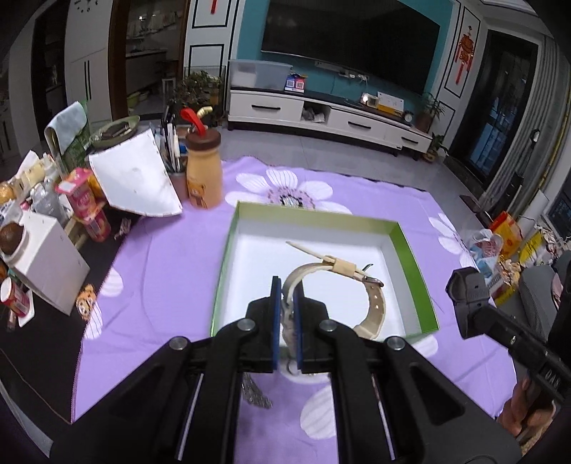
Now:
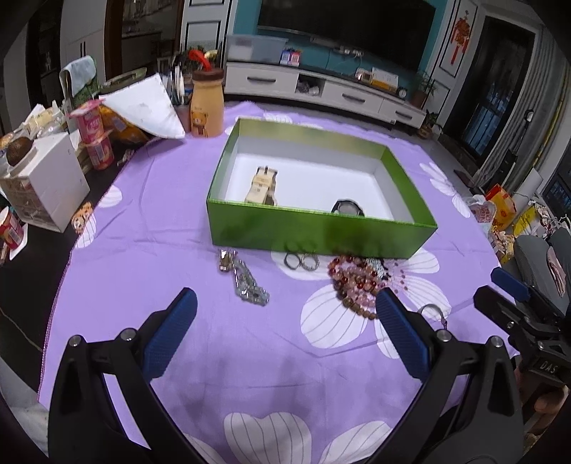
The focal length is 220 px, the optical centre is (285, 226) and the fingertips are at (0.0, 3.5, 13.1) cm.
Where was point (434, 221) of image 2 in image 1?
[436, 324]
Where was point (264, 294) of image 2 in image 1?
[268, 401]
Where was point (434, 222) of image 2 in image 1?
[436, 324]
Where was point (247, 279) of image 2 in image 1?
[252, 388]
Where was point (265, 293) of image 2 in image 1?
[269, 401]
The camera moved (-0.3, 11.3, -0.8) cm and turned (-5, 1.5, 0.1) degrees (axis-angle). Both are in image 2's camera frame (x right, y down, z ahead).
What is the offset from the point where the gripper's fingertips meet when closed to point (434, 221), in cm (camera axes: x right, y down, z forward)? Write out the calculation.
Match in image 1: (436, 324)
Lens distortion: too large to triangulate
Depth by eye ~ 23.9 cm
Right of the camera ~ 19.4 cm
Down from the camera ~ -0.6 cm
Offset = (right, down, depth) - fingertips = (19.4, -0.6, 23.9) - (0.0, 3.5, 13.1) = (19.4, -4.1, 10.8) cm
Would the fingertips close on that exact spot? no
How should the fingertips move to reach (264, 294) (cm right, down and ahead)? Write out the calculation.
Match in image 1: (268, 401)
Lens distortion: too large to triangulate
Depth by eye ~ 21.6 cm
Right of the camera ~ -2.2 cm
Down from the camera ~ 6.9 cm
Offset = (right, down, depth) - fingertips = (-2.2, 6.9, 21.6) - (0.0, 3.5, 13.1) = (-2.2, 3.4, 8.5) cm
Would the fingertips close on that exact spot? no
